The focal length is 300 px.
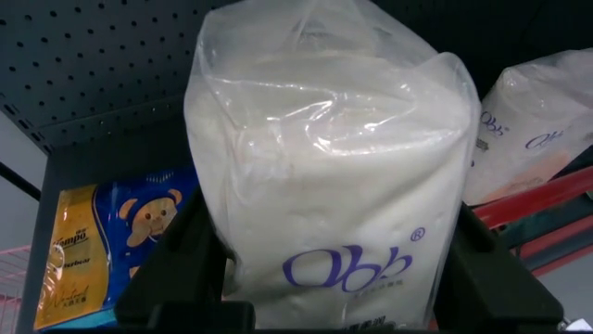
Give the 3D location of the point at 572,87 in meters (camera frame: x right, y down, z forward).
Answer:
(0.269, -0.081, 0.290)

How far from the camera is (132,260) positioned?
0.865 feet

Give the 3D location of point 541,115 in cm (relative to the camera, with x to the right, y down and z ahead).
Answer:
(23.8, -5.3, 28.8)

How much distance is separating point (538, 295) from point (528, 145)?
0.996 feet

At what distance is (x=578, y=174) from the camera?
0.391m

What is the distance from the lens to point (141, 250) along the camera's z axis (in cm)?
27.0

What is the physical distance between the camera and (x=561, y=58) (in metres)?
0.309

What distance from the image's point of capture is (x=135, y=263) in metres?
0.262

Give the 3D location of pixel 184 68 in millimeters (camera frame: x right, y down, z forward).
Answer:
(-131, -123, 363)

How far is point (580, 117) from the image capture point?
288mm

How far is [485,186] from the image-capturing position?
1.170 ft

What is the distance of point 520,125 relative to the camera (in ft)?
0.980

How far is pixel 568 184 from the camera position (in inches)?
15.37
